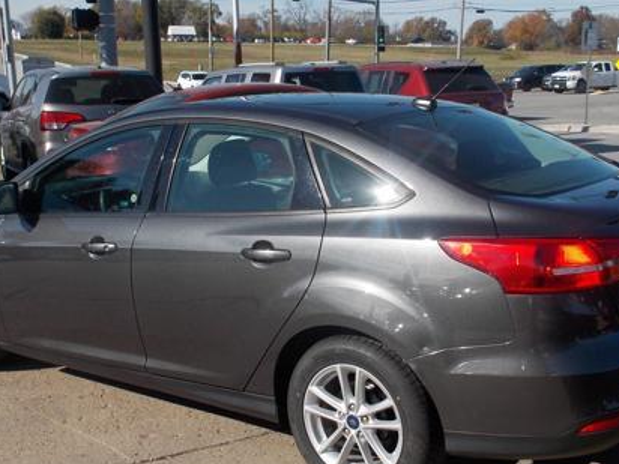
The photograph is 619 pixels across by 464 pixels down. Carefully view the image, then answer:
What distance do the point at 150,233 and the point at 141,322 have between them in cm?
43

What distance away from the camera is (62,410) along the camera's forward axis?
4355mm

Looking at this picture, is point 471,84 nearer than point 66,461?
No

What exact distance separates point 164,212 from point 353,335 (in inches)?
46.9

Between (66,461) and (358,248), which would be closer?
(358,248)

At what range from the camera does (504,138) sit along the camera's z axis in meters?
3.87

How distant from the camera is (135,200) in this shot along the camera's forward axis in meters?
4.07

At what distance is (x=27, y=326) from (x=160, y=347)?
40.1 inches

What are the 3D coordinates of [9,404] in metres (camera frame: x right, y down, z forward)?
(-1.62, 0.93, 4.45)

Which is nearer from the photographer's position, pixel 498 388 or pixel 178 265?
pixel 498 388

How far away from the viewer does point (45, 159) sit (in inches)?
179

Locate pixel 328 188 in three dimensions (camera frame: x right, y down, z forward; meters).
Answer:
(0.08, -0.18, 3.41)

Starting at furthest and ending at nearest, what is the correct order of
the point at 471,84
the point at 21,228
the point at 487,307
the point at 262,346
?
the point at 471,84
the point at 21,228
the point at 262,346
the point at 487,307

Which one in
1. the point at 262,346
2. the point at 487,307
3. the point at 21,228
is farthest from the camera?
the point at 21,228

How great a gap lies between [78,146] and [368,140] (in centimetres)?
176

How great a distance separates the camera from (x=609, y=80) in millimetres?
53977

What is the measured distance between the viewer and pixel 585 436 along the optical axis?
2.92 m

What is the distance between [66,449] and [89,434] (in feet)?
0.59

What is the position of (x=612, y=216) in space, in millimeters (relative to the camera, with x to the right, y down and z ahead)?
(1115, -55, 3069)

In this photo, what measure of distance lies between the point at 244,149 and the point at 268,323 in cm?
83

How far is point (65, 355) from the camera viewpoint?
4.37 metres

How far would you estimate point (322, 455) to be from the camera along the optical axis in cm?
342

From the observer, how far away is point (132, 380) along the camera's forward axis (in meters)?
4.13
